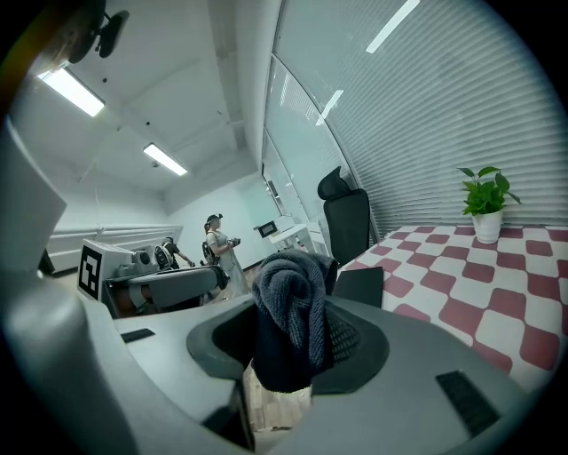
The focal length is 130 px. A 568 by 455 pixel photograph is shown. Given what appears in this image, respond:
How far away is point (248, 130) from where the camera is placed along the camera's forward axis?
102.00 inches

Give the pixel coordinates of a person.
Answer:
[217,245]

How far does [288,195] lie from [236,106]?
219.0cm

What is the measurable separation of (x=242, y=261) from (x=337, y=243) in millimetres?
3303

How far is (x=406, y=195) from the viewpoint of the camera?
50.7 cm

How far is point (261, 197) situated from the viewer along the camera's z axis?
3.828m

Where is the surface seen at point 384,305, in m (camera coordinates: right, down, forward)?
(0.237, 0.186, 0.247)

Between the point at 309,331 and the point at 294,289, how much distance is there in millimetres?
32

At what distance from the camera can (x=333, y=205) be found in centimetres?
97.4

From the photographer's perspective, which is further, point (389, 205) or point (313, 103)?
point (313, 103)

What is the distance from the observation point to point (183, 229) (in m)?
3.480

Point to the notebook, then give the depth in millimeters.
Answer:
(360,287), 335 millimeters

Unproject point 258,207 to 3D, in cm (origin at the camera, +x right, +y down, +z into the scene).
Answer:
(-77.2, -57.2, 381.5)

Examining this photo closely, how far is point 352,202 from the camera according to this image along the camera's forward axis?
29.08 inches

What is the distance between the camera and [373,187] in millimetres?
692

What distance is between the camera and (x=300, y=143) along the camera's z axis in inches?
46.43

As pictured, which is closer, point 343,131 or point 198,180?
point 343,131

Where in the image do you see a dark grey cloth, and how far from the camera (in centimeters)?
(289,301), 7.8 centimeters

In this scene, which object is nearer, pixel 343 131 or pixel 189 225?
pixel 343 131

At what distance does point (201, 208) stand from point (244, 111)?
111.12 inches
